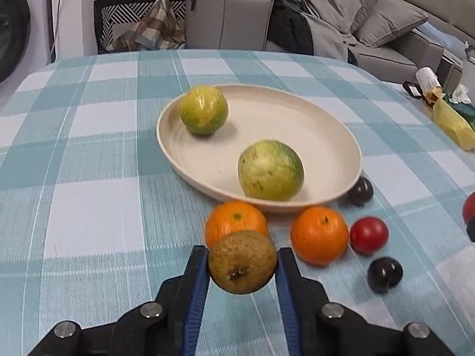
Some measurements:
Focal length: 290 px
Test: the small brown fruit width greater than 50 mm? No.
How far from the camera would you say the plate at 261,113 is? (Unit: mm) Maybe 335 mm.
Which lies at a shorter distance from the camera: the red tomato at 368,234 or the small brown fruit? Should be the small brown fruit.
